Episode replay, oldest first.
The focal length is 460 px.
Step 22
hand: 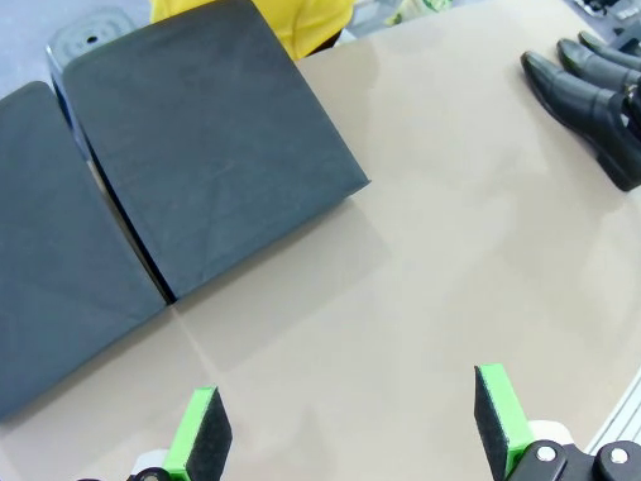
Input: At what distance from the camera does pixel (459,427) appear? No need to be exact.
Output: 421 millimeters
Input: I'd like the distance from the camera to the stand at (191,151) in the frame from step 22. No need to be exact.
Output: 396 millimeters
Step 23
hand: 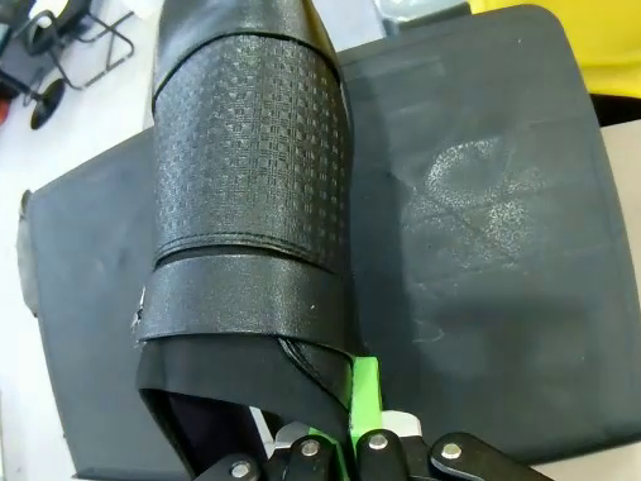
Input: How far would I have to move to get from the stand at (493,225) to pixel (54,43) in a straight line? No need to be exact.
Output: 2499 millimeters
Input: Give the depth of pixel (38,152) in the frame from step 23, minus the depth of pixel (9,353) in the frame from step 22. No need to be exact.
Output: 1969 millimeters
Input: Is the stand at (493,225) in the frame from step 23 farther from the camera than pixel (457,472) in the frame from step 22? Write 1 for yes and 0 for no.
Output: 0
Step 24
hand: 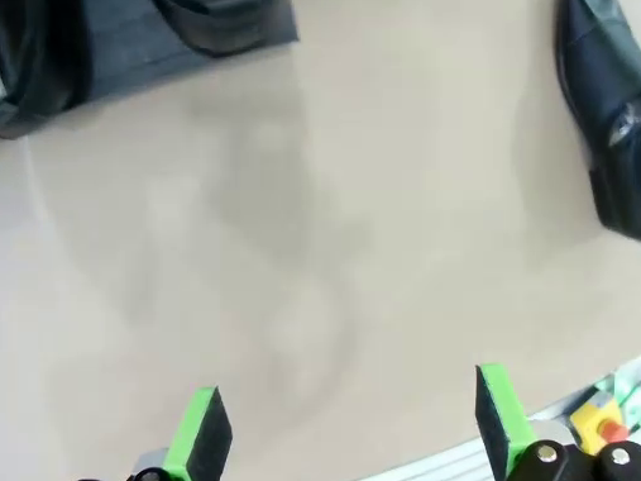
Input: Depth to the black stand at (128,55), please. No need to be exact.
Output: 257 millimeters
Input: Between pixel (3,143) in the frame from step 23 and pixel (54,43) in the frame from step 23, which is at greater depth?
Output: pixel (3,143) in the frame from step 23
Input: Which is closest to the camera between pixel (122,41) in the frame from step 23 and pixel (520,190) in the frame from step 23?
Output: pixel (520,190) in the frame from step 23
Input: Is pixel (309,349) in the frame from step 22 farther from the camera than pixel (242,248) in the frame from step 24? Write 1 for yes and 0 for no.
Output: 1
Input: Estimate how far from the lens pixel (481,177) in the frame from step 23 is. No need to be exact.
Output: 230 millimeters
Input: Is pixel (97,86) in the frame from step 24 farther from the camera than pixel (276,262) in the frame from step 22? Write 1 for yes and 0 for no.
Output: 0
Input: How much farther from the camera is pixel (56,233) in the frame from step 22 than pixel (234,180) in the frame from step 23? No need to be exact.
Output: 224 millimeters
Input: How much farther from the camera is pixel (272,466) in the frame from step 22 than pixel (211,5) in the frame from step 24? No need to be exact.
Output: 208 millimeters
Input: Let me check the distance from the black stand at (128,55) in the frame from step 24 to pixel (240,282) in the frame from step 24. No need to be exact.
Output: 191 millimeters
